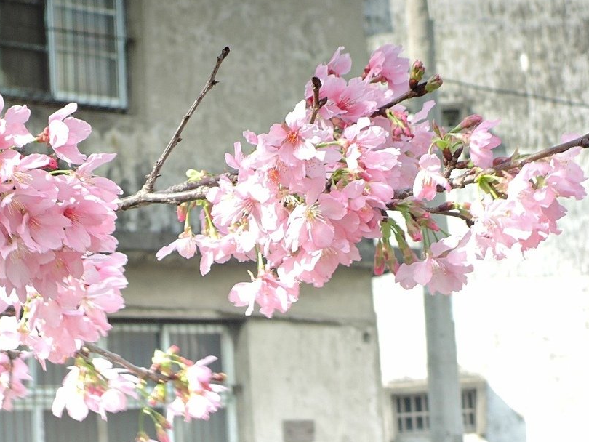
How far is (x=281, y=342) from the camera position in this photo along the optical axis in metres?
10.00

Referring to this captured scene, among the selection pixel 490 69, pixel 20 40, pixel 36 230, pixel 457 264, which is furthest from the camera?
pixel 490 69

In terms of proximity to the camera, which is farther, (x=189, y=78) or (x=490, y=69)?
(x=490, y=69)

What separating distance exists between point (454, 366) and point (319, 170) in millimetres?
7026

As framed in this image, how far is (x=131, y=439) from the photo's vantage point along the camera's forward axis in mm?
9259

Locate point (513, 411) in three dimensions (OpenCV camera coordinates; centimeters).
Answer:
(287, 250, 1816)

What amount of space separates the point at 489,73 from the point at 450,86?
58cm

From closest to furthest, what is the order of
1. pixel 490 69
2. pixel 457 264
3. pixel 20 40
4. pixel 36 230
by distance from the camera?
1. pixel 36 230
2. pixel 457 264
3. pixel 20 40
4. pixel 490 69

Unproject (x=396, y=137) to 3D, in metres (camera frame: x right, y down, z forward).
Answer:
(0.23, -0.19, 3.16)

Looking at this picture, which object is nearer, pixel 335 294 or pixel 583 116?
pixel 335 294

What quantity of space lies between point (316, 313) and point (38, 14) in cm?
295

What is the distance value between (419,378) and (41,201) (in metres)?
15.8

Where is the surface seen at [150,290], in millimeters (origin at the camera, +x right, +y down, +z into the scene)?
(-983, 473, 9388)

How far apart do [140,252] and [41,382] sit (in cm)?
112

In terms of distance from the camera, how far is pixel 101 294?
11.6 feet

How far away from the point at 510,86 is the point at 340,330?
9.10 metres

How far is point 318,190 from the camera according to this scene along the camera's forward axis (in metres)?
2.81

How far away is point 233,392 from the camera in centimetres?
979

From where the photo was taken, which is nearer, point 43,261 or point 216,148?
point 43,261

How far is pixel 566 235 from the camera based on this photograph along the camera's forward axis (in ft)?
61.1

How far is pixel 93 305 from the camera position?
357 centimetres

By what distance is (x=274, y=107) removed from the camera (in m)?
10.4

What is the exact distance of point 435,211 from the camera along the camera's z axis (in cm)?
294
